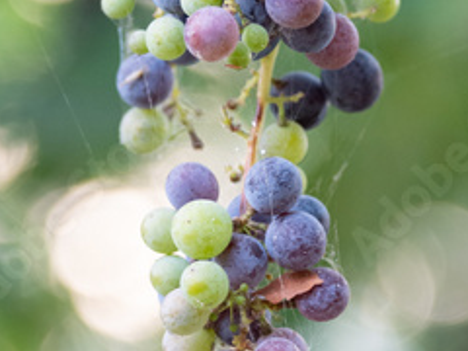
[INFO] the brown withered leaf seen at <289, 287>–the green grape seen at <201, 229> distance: 3 cm
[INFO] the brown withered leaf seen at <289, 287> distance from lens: 31 cm
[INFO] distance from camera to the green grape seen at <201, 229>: 29 cm
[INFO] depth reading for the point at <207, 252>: 29 cm
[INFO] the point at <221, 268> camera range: 30 cm
